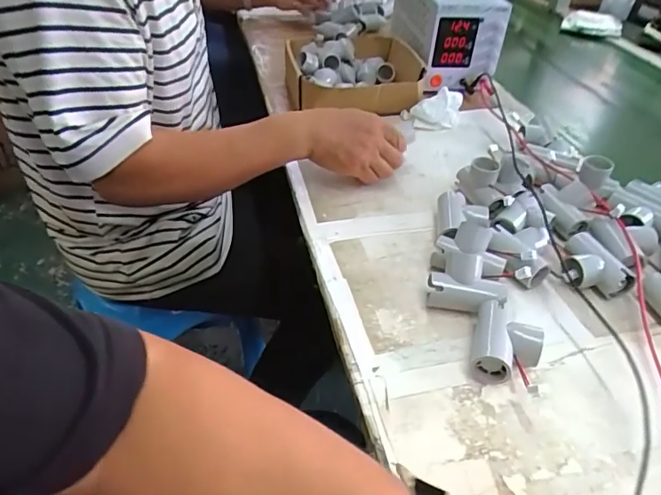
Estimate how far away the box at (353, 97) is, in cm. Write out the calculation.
Edge pixels: (285, 74), (423, 74)
Physical size ≈ 24.0 cm
Apparent size = 423 − 285 = 138 px
Focal length ≈ 510 px
Distance = focal length × physical size / apparent size = 510 × 24.0 / 138 = 88.7 cm
